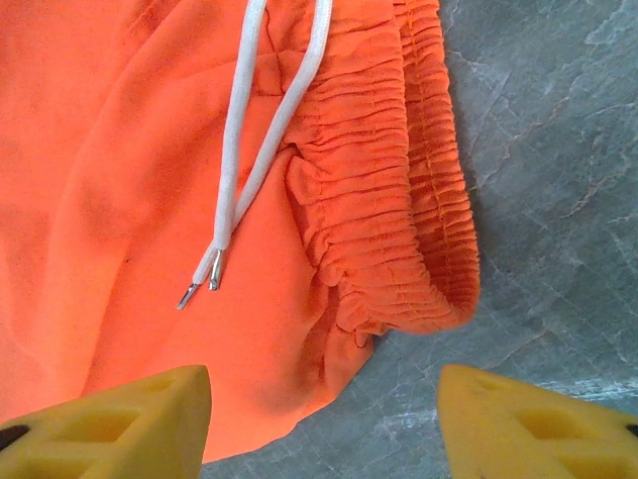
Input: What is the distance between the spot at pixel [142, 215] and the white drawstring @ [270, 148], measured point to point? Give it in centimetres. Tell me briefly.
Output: Looks like 7.2 centimetres.
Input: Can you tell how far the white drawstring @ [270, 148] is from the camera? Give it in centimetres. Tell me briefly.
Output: I'd estimate 12.8 centimetres.
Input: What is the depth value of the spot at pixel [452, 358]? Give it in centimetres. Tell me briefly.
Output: Looks like 14.5 centimetres.
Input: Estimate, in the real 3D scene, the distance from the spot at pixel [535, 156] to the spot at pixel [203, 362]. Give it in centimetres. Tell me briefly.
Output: Somewhere around 13.6 centimetres.
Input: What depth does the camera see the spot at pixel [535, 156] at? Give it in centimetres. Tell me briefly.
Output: Approximately 12.0 centimetres.
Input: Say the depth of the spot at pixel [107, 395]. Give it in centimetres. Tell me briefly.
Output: 7.5 centimetres, roughly.
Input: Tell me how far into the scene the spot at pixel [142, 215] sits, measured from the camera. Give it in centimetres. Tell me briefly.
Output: It's 16.6 centimetres away.
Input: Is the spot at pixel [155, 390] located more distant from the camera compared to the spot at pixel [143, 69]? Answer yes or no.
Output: no
